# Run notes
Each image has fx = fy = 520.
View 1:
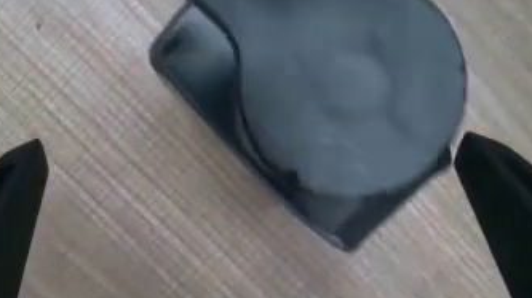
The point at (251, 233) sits 0.217 metres from the camera.
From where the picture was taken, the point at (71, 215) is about 0.208 metres away.
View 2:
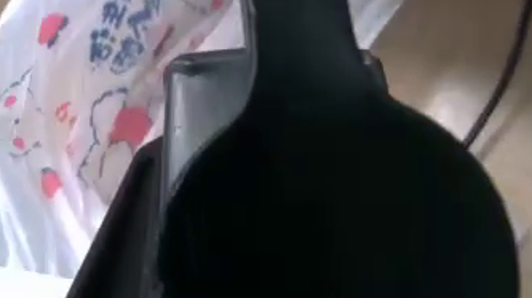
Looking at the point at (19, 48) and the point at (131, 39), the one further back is the point at (131, 39).
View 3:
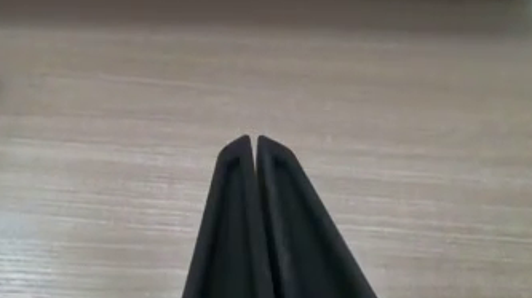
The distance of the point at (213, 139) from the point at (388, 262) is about 0.168 metres.
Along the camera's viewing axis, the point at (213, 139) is 0.438 metres out.
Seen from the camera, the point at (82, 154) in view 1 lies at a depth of 0.207 metres.
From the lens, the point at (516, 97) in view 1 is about 0.230 metres away.
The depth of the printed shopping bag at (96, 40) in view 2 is 0.402 metres.
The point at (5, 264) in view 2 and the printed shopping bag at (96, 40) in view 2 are 0.184 metres apart.
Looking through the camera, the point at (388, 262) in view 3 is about 0.389 metres away.
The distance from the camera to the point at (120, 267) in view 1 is 0.211 metres.
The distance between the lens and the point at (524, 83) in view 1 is 0.230 metres.
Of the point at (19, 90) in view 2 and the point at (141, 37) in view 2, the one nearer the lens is the point at (19, 90) in view 2.
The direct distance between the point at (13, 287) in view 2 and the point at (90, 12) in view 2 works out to 0.199 metres.
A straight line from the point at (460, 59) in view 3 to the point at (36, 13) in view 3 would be 0.414 metres long.
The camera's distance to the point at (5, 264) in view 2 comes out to 0.314 metres.
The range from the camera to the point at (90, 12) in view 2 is 0.372 metres.
